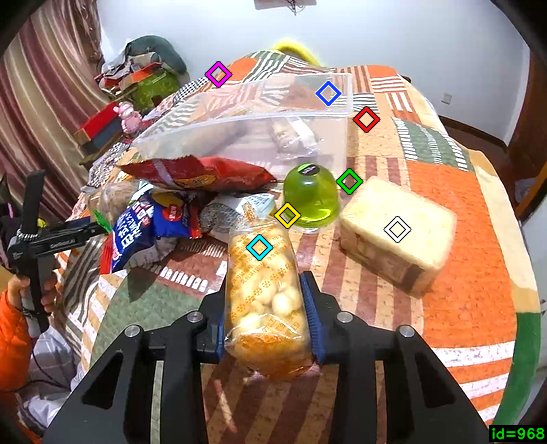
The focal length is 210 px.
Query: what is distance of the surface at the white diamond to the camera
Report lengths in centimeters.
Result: 10.7 cm
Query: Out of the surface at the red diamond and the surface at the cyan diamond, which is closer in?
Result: the surface at the cyan diamond
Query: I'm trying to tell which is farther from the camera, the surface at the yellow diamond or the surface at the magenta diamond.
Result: the surface at the magenta diamond
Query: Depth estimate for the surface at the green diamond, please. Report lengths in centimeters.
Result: 18.6 cm
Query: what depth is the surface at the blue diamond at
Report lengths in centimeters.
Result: 23.5 cm
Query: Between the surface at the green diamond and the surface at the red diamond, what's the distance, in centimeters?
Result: 13.6 cm
